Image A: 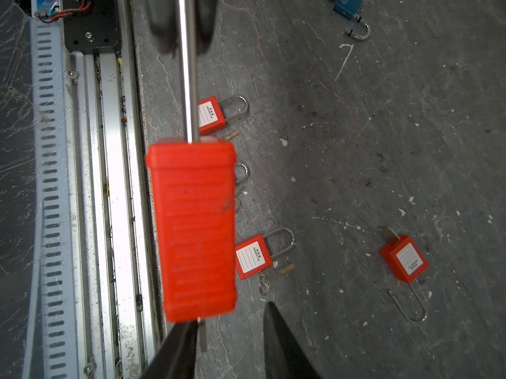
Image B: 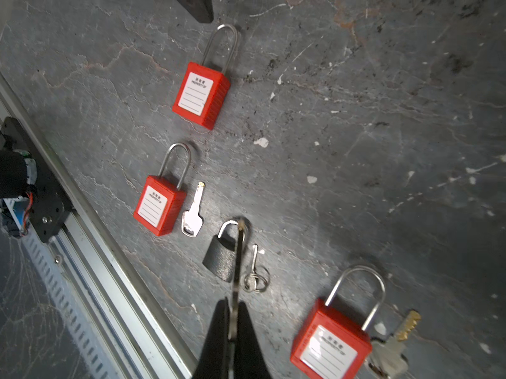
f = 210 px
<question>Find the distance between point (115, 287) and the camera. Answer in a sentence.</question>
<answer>In camera coordinates, point (115, 287) has a depth of 24 cm.</answer>
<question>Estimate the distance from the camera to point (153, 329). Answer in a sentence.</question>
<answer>As far as I can tell, point (153, 329) is 22 cm from the camera.</answer>
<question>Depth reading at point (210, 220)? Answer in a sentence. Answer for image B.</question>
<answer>Along the camera's viewing axis, point (210, 220) is 20 cm out.</answer>
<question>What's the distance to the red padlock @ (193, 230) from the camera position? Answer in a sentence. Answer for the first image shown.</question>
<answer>The camera sees the red padlock @ (193, 230) at a depth of 5 cm.</answer>
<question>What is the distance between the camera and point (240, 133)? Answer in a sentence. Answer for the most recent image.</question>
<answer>The estimated depth of point (240, 133) from the camera is 20 cm.</answer>
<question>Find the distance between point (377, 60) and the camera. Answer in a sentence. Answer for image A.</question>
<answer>As far as I can tell, point (377, 60) is 36 cm from the camera.</answer>
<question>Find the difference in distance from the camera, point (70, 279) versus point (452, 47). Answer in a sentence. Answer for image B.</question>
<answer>How much farther point (70, 279) is than point (452, 47) from the camera: 10 cm.</answer>
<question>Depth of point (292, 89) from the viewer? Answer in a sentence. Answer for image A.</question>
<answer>The distance from the camera to point (292, 89) comes out to 33 cm.</answer>
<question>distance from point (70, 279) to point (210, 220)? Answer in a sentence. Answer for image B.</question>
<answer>The distance from point (70, 279) to point (210, 220) is 22 cm.</answer>
